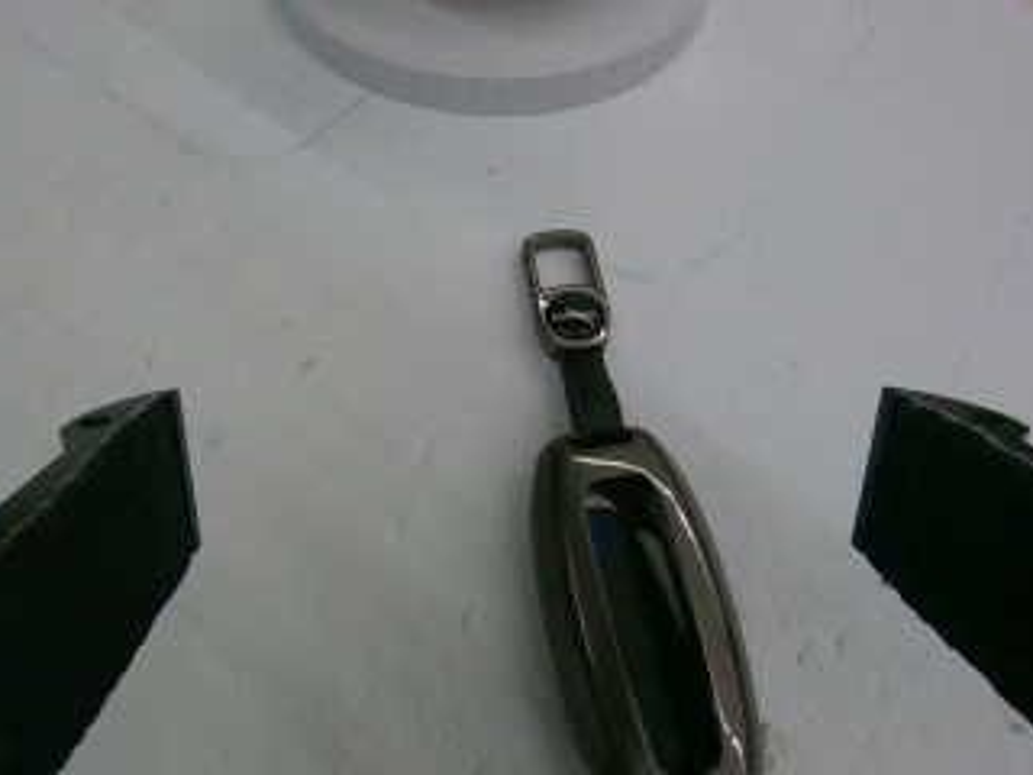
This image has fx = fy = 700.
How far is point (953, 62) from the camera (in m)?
0.255
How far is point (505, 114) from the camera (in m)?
0.241
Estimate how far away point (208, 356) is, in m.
0.198
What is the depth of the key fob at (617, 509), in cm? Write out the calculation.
True span ≈ 3.9 cm
Edge pixels: (530, 532), (692, 491)
Apparent span = √((692 - 530)² + (532 - 491)²) = 167 px
Depth = focal length · true span / apparent span = 700 · 3.9 / 167 = 16.3 cm
